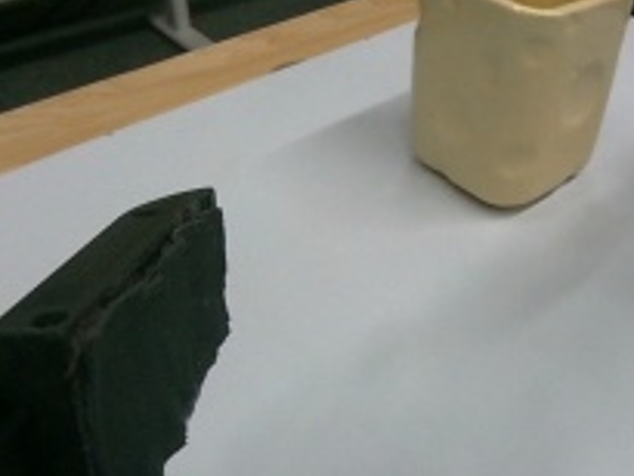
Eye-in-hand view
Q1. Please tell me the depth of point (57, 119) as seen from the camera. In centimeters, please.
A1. 45.4 centimeters.

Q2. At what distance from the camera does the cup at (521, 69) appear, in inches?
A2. 11.0 inches.

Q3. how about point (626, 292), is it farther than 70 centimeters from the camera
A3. No.

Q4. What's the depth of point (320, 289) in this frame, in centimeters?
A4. 30.3 centimeters.

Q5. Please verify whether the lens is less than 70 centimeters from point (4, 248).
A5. Yes.

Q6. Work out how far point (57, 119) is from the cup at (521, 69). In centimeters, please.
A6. 30.5 centimeters.

